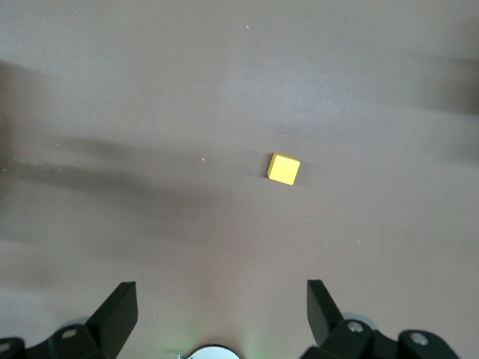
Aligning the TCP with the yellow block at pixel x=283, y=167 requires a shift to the right.
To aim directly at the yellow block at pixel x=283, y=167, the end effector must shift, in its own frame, up.
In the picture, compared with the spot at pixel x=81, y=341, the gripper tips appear higher.
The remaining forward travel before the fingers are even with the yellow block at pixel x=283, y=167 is 40.8 centimeters.
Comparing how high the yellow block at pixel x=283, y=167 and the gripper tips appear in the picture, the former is higher.
